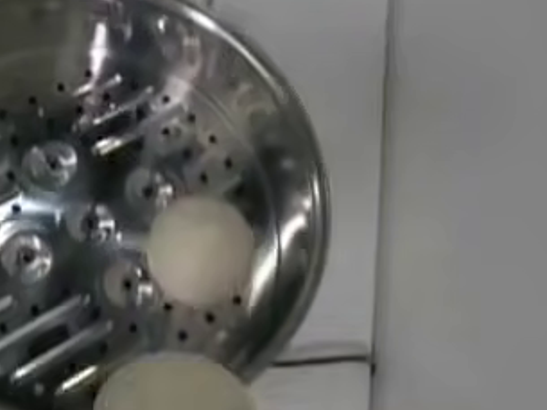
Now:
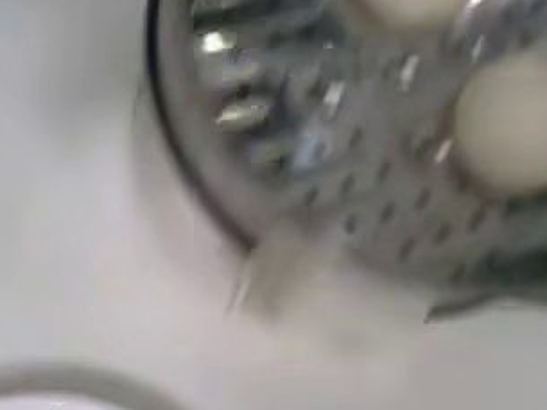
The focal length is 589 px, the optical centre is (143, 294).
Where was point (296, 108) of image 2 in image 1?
[15, 276]
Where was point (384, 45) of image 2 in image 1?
[84, 207]
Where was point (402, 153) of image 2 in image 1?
[112, 293]
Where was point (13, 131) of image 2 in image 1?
out of view
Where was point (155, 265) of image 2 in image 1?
out of view
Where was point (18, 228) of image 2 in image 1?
out of view
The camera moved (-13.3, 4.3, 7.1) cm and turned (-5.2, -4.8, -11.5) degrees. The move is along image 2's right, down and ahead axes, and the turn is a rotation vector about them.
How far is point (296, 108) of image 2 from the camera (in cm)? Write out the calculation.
Same point in image 1: (15, 276)
Lens distortion: small
With the camera's turn undone = (15, 276) rotated by (5.2, 4.8, 11.5) degrees = (76, 203)
Disparity in x = 76 − 296 = -220 px
Pixels from centre = 76 − 143 = -67 px
Depth = (focal length × move right − pixels from centre × move ahead) / disparity = (589 × (-13.3) − (-67) × 7.1) / (-220) = (-7833.7 − (-475.7)) / (-220) = -7358 / (-220) = 33.4 cm
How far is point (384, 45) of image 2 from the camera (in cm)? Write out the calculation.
Same point in image 1: (84, 207)
Lens distortion: small
With the camera's turn undone = (84, 207) rotated by (5.2, 4.8, 11.5) degrees = (157, 147)
Disparity in x = 157 − 384 = -227 px
Pixels from centre = 157 − 143 = 14 px
Depth = (focal length × move right − pixels from centre × move ahead) / disparity = (589 × (-13.3) − 14 × 7.1) / (-227) = (-7833.7 − 99.4) / (-227) = -7933.1 / (-227) = 34.9 cm
